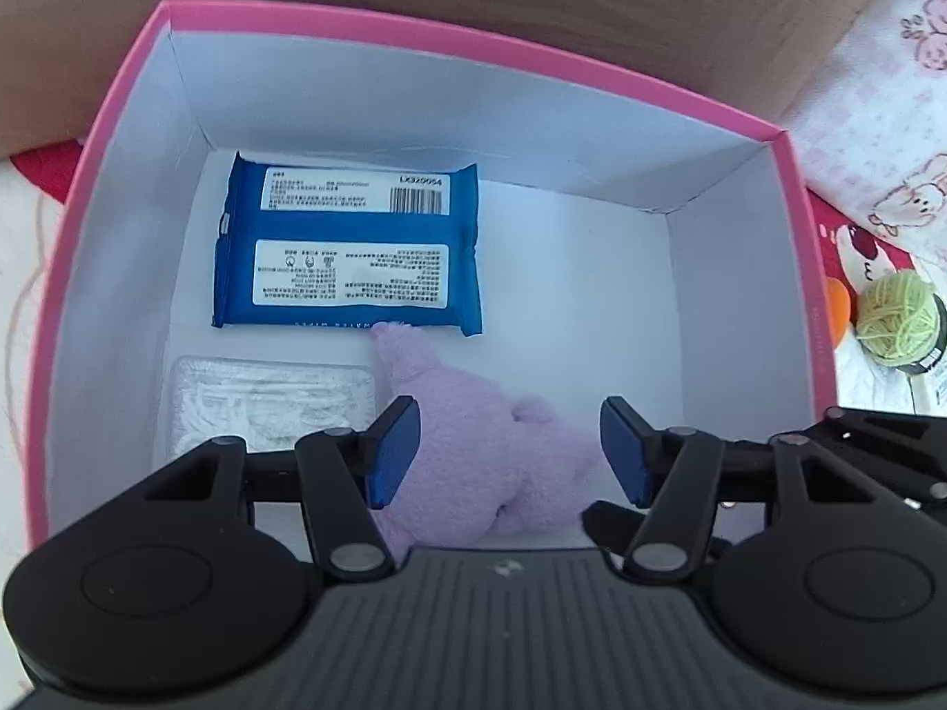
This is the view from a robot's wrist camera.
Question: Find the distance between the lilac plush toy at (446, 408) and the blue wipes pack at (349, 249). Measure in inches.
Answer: My estimate is 3.3 in.

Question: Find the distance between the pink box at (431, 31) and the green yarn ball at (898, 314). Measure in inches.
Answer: My estimate is 14.7 in.

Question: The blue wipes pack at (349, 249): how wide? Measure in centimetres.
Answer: Somewhere near 7.3 cm.

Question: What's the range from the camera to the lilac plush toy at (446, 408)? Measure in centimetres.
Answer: 20.6 cm or so.

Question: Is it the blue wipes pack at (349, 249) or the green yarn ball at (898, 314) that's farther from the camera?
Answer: The green yarn ball sits farther back.

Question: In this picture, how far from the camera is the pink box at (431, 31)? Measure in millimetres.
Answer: The depth is 172 mm.

